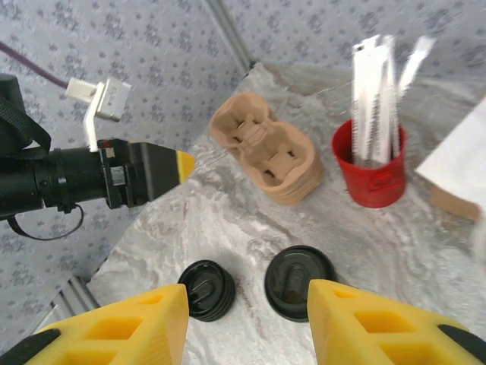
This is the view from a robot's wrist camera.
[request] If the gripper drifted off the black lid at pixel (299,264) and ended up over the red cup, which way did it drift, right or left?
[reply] Right
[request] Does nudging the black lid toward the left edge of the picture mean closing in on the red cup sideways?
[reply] No
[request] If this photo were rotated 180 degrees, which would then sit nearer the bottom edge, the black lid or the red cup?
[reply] The red cup
